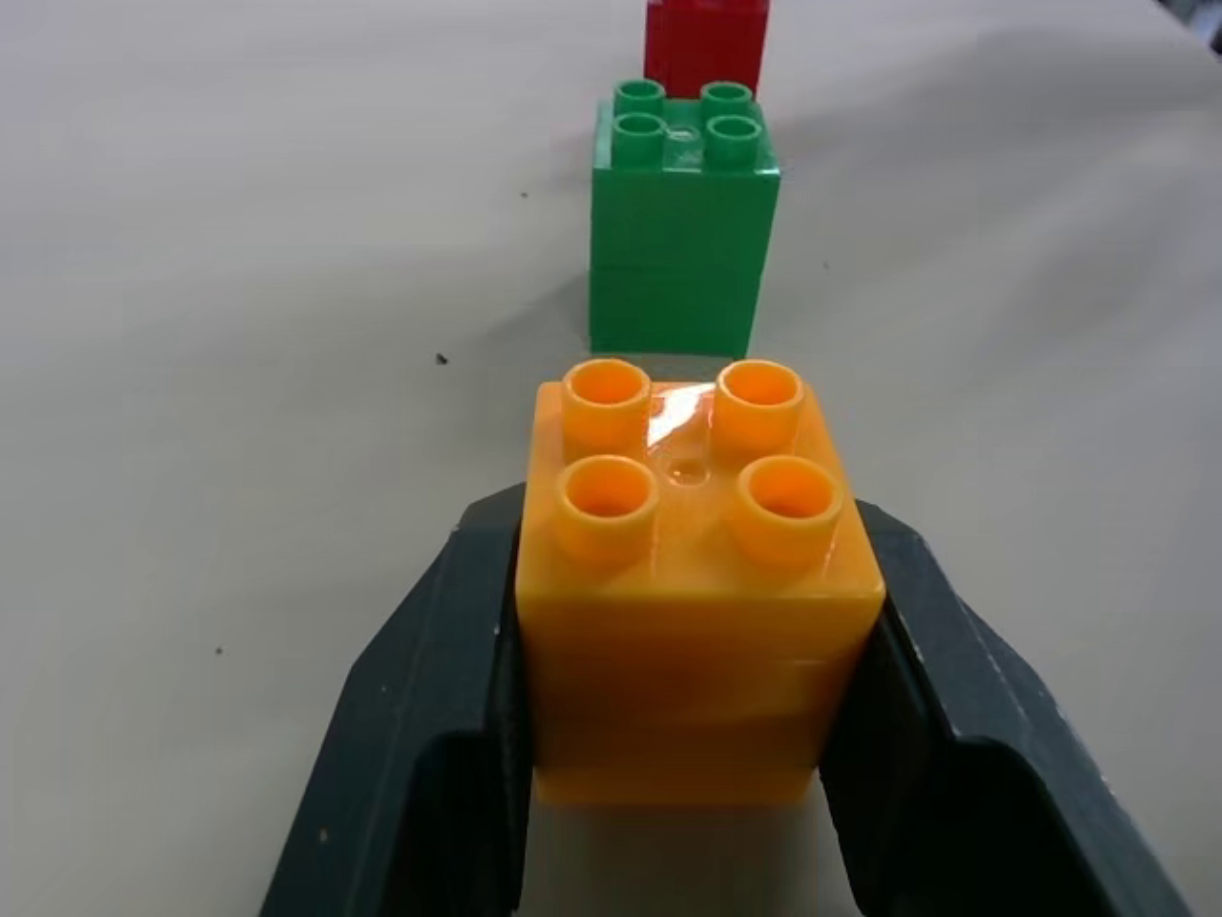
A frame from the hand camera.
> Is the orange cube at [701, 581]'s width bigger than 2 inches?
No.
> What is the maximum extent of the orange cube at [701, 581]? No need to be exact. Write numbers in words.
Two inches.
